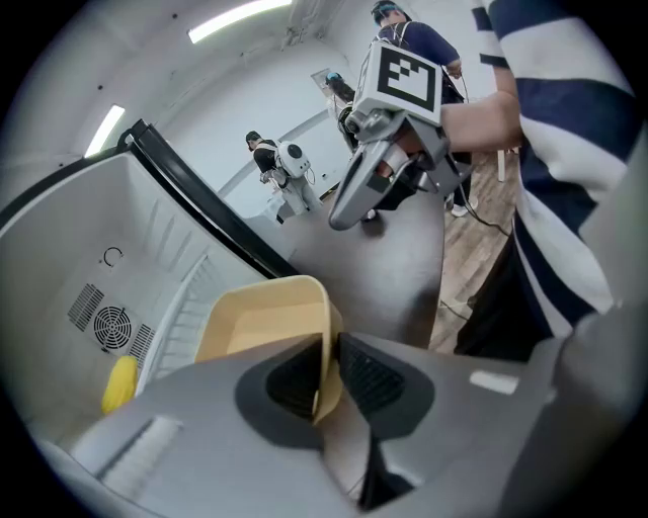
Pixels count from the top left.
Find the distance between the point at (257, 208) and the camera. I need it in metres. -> around 2.82 m
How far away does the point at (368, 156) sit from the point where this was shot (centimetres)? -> around 13 cm
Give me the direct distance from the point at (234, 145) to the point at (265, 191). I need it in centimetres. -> around 104 cm
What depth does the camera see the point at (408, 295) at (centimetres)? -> around 23 cm
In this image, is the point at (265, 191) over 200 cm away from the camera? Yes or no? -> yes
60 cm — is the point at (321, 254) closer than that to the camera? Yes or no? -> yes
